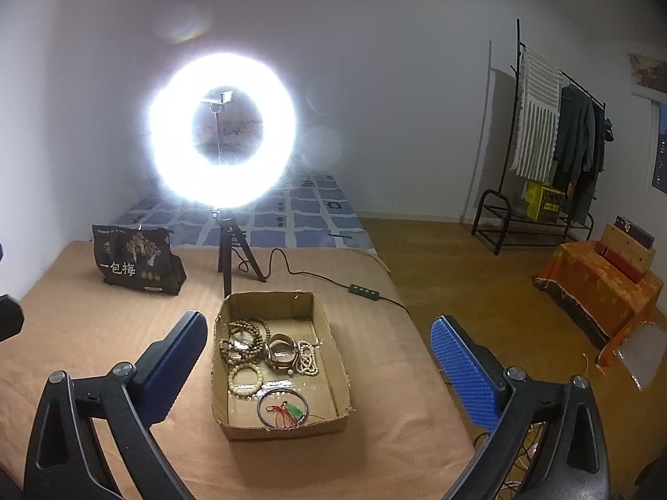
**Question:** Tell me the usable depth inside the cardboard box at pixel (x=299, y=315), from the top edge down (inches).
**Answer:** 2.2

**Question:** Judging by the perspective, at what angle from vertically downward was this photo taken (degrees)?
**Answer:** 63

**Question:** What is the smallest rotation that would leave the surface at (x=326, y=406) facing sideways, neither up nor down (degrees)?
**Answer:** 88

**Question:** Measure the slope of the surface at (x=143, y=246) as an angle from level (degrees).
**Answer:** 88

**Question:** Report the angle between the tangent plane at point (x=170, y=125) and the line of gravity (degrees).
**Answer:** 12

